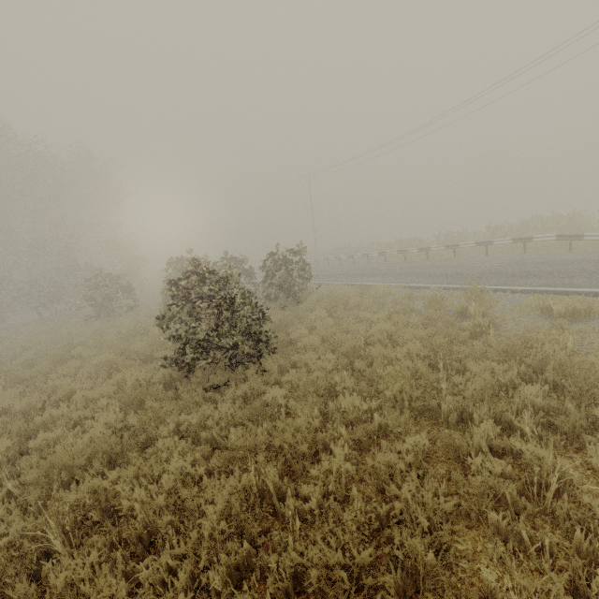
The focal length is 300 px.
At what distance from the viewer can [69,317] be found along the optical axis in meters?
25.6

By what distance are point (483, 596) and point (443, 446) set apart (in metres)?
1.50

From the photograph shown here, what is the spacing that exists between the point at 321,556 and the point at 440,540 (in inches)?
43.6

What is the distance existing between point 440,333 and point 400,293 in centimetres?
433

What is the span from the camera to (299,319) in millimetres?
11703

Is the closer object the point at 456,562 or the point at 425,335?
the point at 456,562

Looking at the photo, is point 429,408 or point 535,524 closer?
point 535,524

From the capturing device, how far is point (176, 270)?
661 inches

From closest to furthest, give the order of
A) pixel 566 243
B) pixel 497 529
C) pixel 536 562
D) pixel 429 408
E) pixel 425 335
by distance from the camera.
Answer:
pixel 536 562
pixel 497 529
pixel 429 408
pixel 425 335
pixel 566 243

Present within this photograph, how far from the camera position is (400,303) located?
1062cm

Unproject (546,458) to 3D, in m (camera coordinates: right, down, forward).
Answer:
(2.54, 1.63, 3.08)

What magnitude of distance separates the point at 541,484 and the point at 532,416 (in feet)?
3.64

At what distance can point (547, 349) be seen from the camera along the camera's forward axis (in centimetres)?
486

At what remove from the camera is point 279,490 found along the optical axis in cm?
361

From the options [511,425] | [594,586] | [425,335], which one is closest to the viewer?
[594,586]

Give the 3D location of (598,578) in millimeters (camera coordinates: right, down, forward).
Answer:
(2081, 1944, 2084)

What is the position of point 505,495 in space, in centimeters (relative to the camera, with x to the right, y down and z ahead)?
(210, 199, 304)

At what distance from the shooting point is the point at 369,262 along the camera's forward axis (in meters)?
26.6

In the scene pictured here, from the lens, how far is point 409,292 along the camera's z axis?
11477 mm

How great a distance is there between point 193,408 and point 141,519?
8.73ft

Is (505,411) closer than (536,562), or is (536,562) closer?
(536,562)

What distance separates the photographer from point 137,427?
5.21 metres
